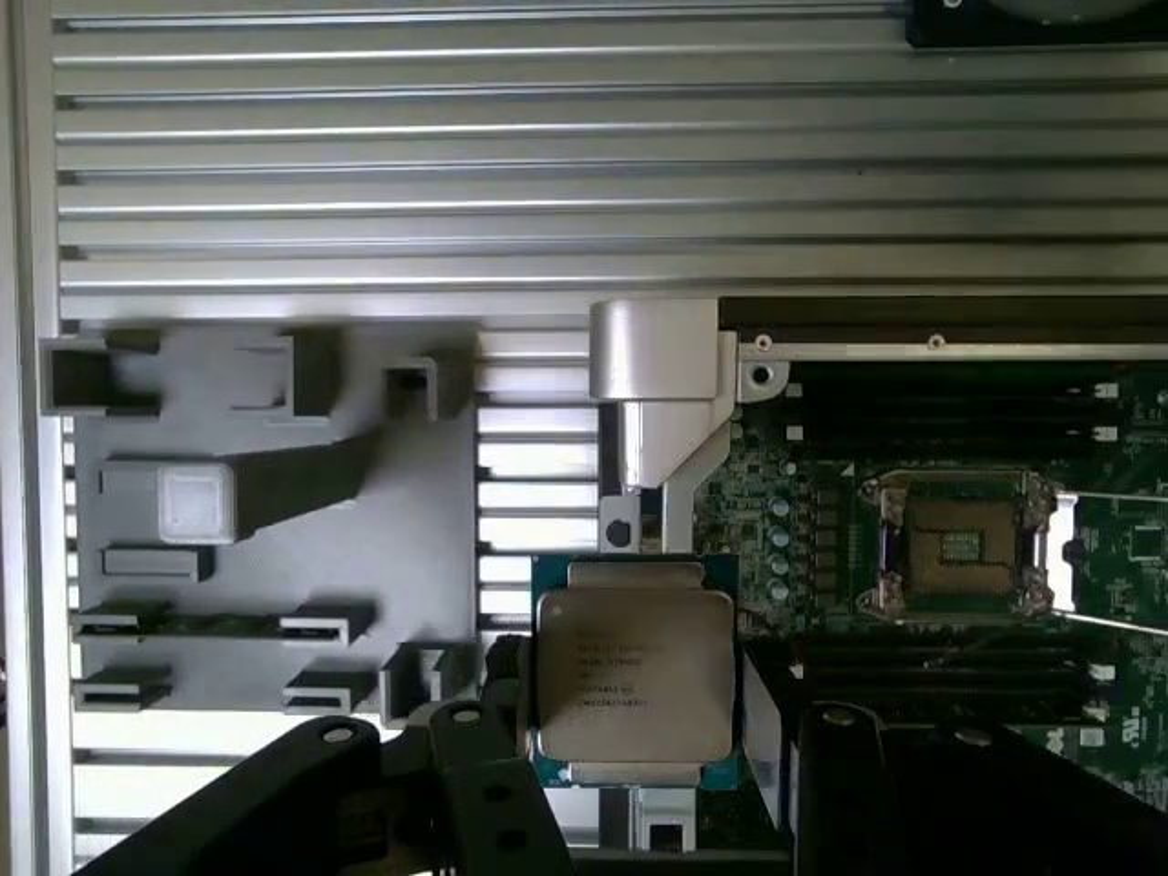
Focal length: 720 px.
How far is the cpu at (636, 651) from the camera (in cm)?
13.7
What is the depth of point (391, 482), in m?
0.376
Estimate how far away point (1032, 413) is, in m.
0.351
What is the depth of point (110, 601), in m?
0.380
